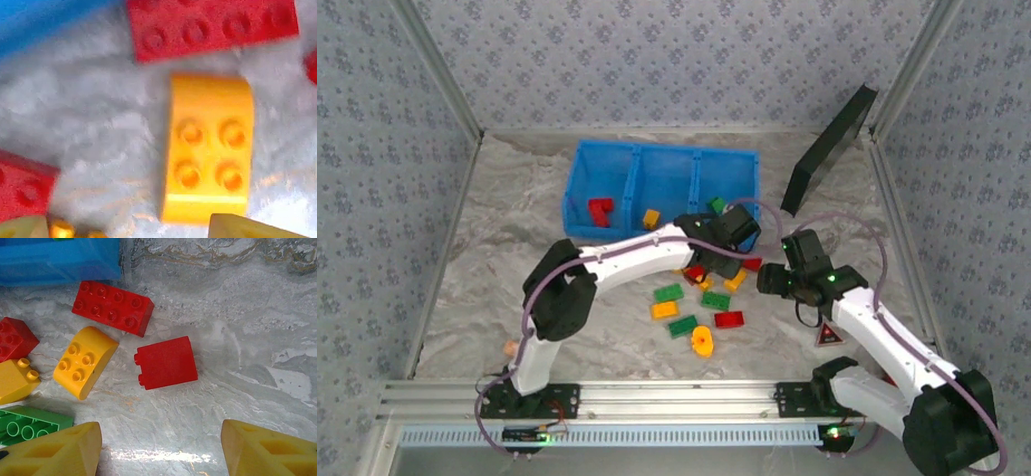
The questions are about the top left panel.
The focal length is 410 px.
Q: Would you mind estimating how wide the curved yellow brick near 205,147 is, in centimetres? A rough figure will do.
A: Probably around 3 centimetres.
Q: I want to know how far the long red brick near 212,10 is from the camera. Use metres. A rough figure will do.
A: Close to 0.16 metres.
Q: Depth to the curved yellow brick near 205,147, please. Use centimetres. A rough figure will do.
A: Somewhere near 15 centimetres.
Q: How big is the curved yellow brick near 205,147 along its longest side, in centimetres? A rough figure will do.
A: Probably 6 centimetres.
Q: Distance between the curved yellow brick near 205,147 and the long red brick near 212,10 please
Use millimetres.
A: Looks like 52 millimetres.
